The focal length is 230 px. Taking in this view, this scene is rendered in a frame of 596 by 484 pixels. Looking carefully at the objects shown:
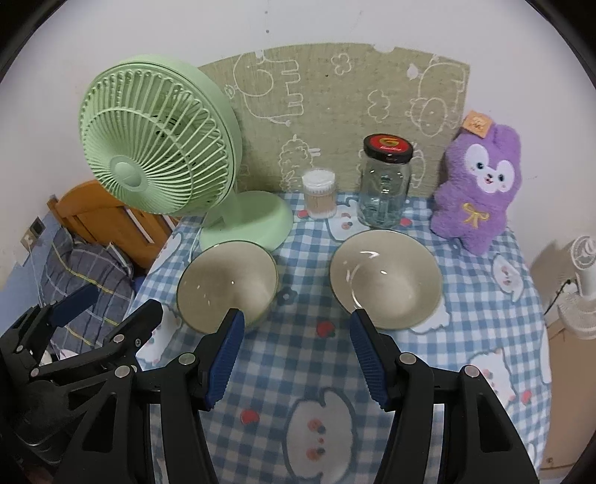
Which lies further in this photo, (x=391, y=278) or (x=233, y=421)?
(x=391, y=278)

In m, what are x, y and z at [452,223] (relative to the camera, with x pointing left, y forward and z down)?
(-0.241, 0.292, -0.050)

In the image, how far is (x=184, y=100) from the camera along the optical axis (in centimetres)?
13.2

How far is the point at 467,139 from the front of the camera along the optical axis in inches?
9.31

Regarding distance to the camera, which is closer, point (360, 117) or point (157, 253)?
point (360, 117)

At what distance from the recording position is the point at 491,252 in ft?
0.954

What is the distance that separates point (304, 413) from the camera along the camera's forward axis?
0.208 meters

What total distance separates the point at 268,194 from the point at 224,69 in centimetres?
24.7

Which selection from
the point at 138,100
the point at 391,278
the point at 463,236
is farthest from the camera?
the point at 463,236

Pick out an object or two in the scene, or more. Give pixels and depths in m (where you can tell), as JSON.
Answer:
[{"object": "purple plush toy", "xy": [477, 186], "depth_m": 0.242}, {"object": "green fan", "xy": [160, 149], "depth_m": 0.153}, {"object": "cotton swab box", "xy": [319, 194], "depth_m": 0.344}, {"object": "glass jar", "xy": [386, 186]}]

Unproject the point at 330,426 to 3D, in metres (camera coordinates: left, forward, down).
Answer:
(-0.037, 0.195, 0.183)

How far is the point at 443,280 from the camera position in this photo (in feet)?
0.921

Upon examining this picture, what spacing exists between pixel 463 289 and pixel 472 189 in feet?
0.481

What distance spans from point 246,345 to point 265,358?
3.1cm

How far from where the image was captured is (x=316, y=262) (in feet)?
1.092

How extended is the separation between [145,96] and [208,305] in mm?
235

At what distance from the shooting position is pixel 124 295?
0.655 meters

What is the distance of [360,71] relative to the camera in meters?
0.241
